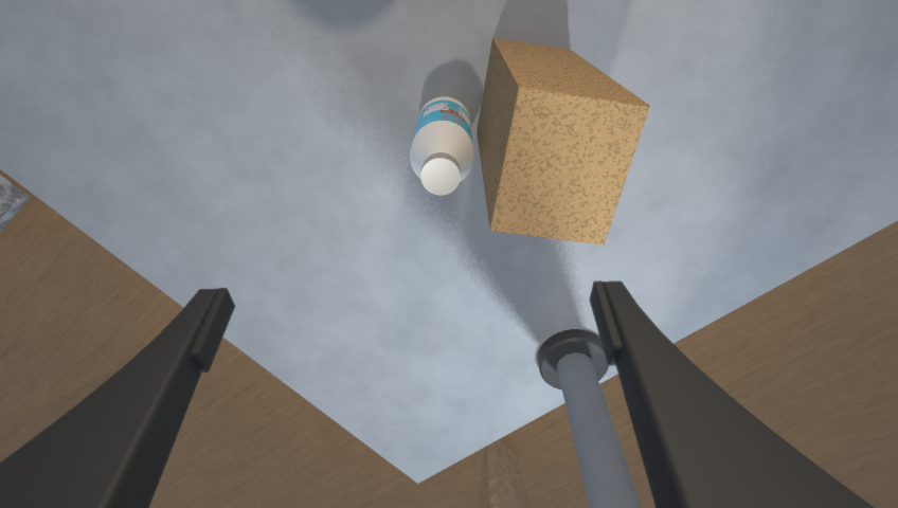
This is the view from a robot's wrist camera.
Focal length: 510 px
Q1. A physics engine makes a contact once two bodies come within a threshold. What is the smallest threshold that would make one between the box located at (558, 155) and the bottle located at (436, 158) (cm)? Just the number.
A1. 0.7

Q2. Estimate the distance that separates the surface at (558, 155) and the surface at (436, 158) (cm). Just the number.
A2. 10.9

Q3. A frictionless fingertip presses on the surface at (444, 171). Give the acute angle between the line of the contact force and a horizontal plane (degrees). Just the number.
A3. 90

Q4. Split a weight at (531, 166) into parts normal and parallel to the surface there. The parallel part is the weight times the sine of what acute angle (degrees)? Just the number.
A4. 0

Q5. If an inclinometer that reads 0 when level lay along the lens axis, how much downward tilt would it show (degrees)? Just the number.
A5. 61

